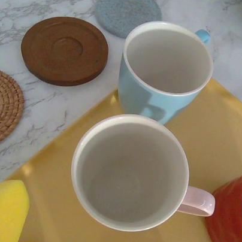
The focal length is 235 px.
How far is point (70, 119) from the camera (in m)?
0.277
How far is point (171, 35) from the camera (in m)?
0.232
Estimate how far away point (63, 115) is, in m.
0.277
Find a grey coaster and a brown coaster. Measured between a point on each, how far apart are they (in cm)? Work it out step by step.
Grey coaster: at (127, 11), depth ≈ 36.5 cm
Brown coaster: at (64, 50), depth ≈ 30.8 cm
Offset in the image plane ≈ 11.1 cm
Depth offset = 36.5 − 30.8 = 5.7 cm
Straight-line distance = √(offset in the image plane² + depth offset²) = √(11.1² + 5.7²) = 12.5 cm
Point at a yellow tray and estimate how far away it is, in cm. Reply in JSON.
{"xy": [233, 141], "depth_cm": 30.6}
